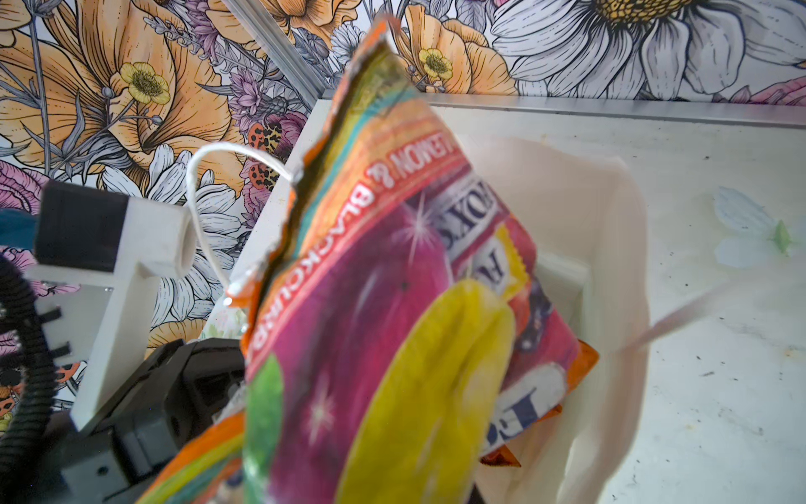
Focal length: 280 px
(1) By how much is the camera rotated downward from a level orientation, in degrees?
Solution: About 58 degrees
